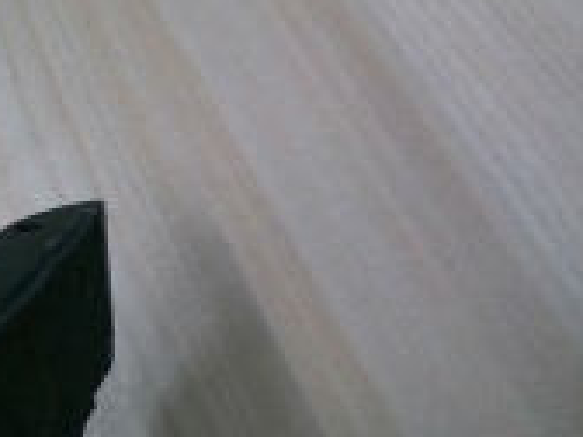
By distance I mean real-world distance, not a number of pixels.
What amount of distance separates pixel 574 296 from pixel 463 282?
0.016 metres

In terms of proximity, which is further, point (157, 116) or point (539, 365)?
point (157, 116)

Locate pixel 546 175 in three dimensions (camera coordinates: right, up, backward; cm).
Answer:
(4.0, 0.7, -11.7)

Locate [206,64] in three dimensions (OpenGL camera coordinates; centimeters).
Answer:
(-1.5, 2.7, -13.2)

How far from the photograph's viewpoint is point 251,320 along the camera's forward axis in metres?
0.116

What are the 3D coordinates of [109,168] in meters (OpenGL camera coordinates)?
(-0.030, 0.009, -0.128)

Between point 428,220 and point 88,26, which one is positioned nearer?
point 428,220

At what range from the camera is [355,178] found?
121 millimetres

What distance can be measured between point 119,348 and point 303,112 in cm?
4.8

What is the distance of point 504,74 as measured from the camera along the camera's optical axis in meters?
0.123

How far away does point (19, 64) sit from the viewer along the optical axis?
13.7 centimetres

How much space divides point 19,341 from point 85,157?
6.2 cm

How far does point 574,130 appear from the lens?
119 mm

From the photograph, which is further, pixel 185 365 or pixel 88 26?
pixel 88 26

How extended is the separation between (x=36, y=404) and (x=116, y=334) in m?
0.042

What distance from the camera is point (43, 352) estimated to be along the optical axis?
0.077m

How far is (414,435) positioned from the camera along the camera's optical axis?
0.352ft

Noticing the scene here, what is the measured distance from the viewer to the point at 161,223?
123 mm

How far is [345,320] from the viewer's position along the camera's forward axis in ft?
0.374

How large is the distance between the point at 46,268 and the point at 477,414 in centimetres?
6.3

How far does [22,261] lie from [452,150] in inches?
2.75
